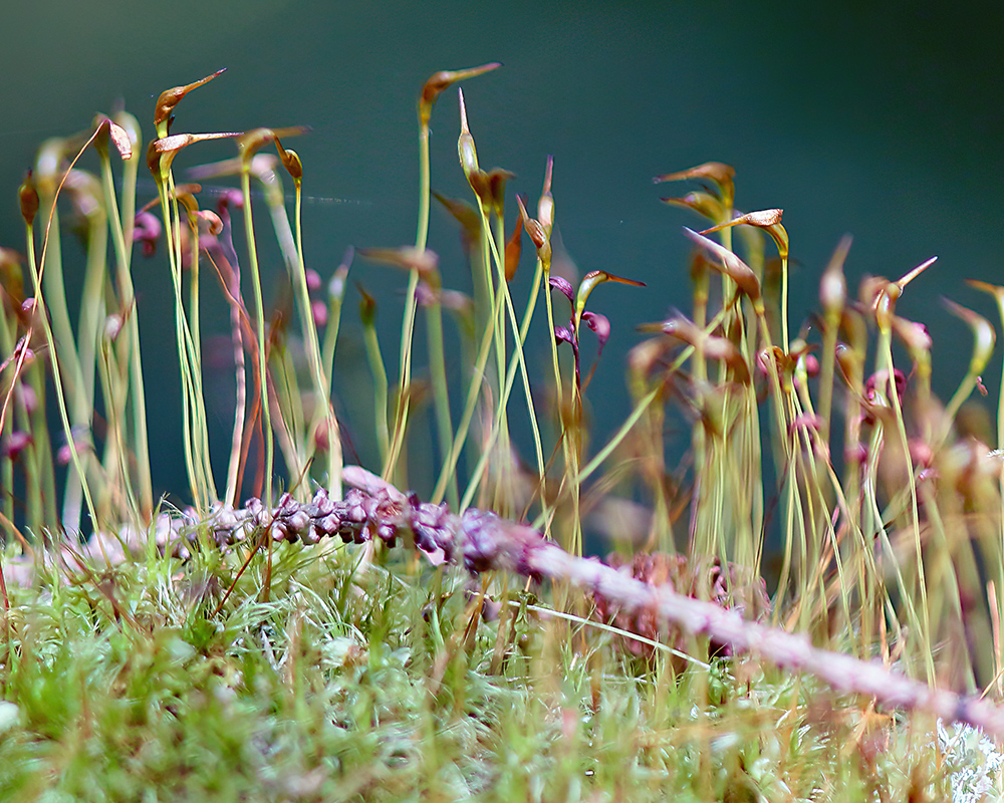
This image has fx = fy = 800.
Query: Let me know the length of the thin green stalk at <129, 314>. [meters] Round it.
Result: 0.02
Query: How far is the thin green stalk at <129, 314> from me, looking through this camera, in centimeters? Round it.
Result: 4
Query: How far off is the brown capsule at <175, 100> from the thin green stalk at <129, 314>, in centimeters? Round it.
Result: 1
